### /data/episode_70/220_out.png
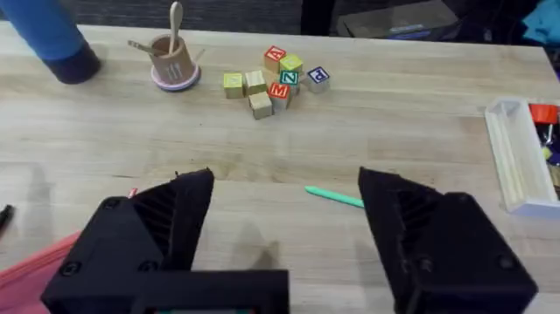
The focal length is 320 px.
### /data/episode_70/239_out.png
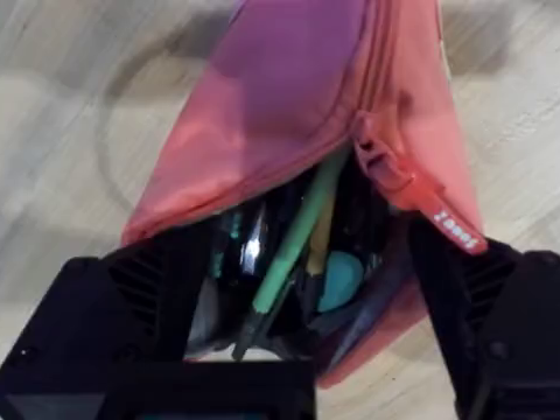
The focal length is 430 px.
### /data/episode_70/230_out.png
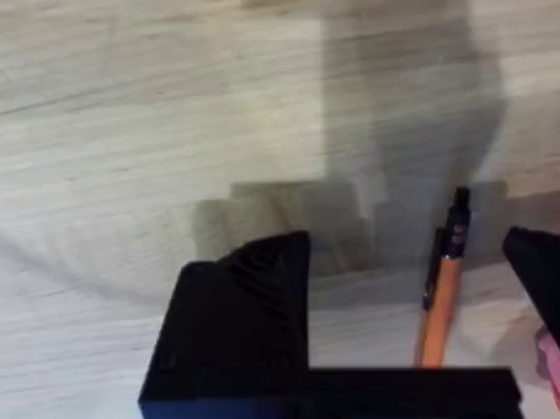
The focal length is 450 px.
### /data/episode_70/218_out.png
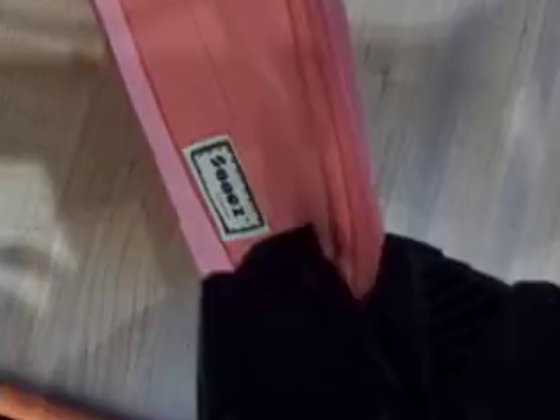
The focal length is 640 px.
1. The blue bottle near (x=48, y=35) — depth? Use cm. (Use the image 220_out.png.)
Close to 46.8 cm.
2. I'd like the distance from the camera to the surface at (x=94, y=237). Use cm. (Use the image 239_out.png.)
The surface at (x=94, y=237) sits about 27.6 cm away.
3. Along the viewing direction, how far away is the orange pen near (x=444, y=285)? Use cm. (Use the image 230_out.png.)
The orange pen near (x=444, y=285) sits about 20.9 cm away.
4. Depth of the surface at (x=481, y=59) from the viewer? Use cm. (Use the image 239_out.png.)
Estimated at 20.5 cm.
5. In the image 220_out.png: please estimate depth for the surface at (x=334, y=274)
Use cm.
The surface at (x=334, y=274) sits about 41.3 cm away.
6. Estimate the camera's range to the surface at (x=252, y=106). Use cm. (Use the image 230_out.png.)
18.3 cm from the camera.
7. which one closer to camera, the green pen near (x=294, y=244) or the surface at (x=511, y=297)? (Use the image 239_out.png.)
The surface at (x=511, y=297), I think.
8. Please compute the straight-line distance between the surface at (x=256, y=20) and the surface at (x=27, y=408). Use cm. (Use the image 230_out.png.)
It's about 22.2 cm.
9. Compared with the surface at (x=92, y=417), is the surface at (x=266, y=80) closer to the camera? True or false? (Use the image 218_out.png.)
True.
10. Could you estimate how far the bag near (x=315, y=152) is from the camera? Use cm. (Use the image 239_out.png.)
Depth: 14.9 cm.
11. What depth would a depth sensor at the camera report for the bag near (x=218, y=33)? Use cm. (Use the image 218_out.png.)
18.6 cm, roughly.
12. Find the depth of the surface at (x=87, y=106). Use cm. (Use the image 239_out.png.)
The camera is 24.0 cm from the surface at (x=87, y=106).
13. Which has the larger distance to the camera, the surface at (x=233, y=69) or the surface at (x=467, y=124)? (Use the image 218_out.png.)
The more distant is the surface at (x=467, y=124).
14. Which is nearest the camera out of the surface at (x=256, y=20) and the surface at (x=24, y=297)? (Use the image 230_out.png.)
Should be the surface at (x=256, y=20).
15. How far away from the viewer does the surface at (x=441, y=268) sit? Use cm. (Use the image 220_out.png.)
It's 10.8 cm away.
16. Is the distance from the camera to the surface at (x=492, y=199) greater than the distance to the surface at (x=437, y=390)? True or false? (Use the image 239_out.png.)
False.
